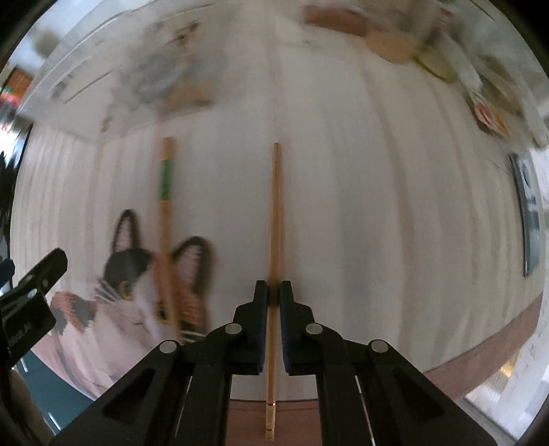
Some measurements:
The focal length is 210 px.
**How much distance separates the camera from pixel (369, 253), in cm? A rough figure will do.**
13 centimeters.

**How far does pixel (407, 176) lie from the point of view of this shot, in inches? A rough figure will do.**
5 inches.

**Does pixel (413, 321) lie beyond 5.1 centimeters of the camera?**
Yes.

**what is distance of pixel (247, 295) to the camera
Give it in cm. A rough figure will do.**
13 centimeters.

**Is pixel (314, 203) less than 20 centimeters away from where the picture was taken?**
Yes.

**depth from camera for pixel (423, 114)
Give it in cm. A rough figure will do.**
13 centimeters.

